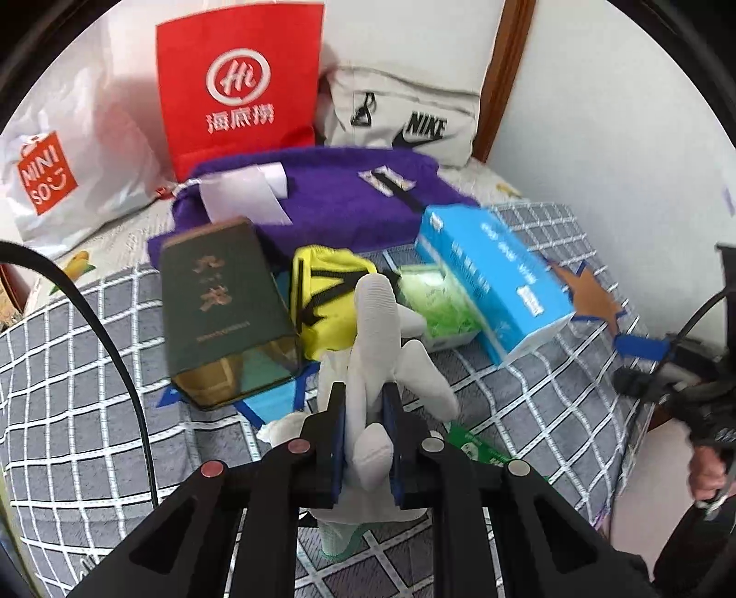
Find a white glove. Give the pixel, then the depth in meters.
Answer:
[375,322], 0.113 meters

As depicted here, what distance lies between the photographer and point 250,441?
16.3 cm

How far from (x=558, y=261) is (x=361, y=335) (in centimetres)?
39.5

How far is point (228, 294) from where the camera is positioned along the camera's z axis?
15.4 cm

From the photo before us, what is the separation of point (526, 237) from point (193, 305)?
1.382ft

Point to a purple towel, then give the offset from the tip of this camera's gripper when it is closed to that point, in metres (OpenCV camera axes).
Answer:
(350, 198), offset (-0.016, -0.189, 0.205)

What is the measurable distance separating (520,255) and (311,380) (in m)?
0.21

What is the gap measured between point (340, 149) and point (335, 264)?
250 mm

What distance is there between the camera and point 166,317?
0.458 feet

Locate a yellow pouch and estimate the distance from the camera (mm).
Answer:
(327, 295), 215 mm

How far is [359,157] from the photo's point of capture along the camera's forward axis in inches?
15.25

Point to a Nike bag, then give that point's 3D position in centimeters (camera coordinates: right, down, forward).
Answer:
(405, 120), at (7.0, -32.7, 37.5)

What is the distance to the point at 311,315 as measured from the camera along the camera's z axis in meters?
0.20

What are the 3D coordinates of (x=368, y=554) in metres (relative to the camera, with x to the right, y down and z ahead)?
(0.004, 0.143, 0.128)

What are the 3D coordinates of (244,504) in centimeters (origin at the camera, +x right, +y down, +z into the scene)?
(-3.3, 5.2, 6.2)

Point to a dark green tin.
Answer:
[221, 299]

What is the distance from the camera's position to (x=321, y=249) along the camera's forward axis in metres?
0.24

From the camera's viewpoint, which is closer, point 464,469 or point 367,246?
point 464,469

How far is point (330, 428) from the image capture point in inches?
3.39

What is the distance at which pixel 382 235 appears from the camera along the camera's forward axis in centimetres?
27.0

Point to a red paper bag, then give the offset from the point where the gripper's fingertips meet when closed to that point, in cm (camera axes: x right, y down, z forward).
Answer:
[239, 92], offset (-16.5, -34.0, 13.0)

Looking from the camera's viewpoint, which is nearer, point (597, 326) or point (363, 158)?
point (597, 326)

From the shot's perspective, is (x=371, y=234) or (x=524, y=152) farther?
(x=524, y=152)
